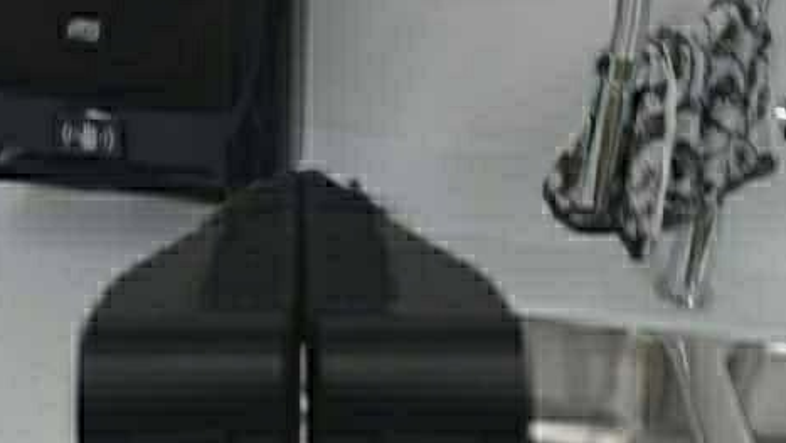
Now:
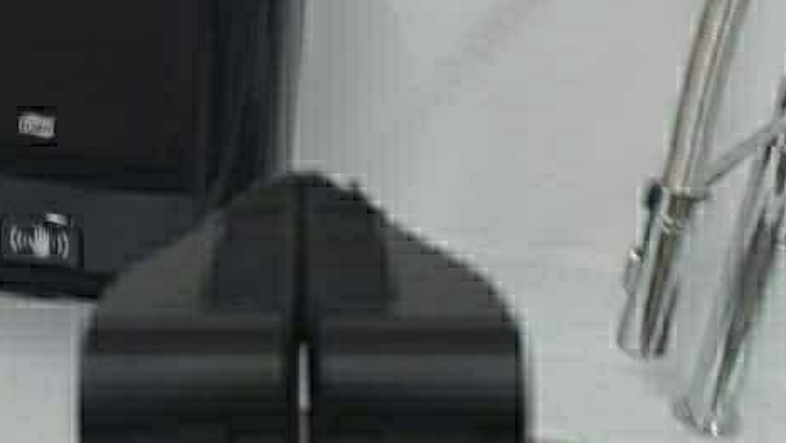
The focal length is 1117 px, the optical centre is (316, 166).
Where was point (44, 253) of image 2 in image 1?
[93, 147]
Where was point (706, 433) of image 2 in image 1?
[681, 305]
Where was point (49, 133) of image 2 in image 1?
[96, 37]
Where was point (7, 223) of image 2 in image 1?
[60, 116]
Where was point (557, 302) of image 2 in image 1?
hidden
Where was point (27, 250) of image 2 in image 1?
[78, 143]
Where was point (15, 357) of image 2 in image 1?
[65, 251]
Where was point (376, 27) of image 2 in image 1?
out of view
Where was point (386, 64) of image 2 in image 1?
out of view
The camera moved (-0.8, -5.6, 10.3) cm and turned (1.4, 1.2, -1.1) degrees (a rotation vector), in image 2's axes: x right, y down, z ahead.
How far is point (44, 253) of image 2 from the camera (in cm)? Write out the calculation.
In image 1: (93, 147)
Lens distortion: small
Corrected for the turn = (93, 147) rotated by (-1.4, -1.2, 1.1) degrees = (69, 170)
Shift in y = 170 - 253 = -83 px
Pixels from centre = 170 - 166 = 4 px
Depth = (focal length · move down - pixels from centre · move ahead) / shift = (1117 · (-5.6) - 4 · 10.3) / (-83) = (-6255.2 - 41.2) / (-83) = -6296.4 / (-83) = 75.9 cm
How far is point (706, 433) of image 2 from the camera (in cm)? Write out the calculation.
In image 1: (681, 305)
Lens distortion: small
Corrected for the turn = (681, 305) rotated by (-1.4, -1.2, 1.1) degrees = (653, 339)
Shift in y = 339 - 433 = -94 px
Pixels from centre = 339 - 166 = 173 px
Depth = (focal length · move down - pixels from centre · move ahead) / shift = (1117 · (-5.6) - 173 · 10.3) / (-94) = (-6255.2 - 1781.9) / (-94) = -8037.1 / (-94) = 85.5 cm
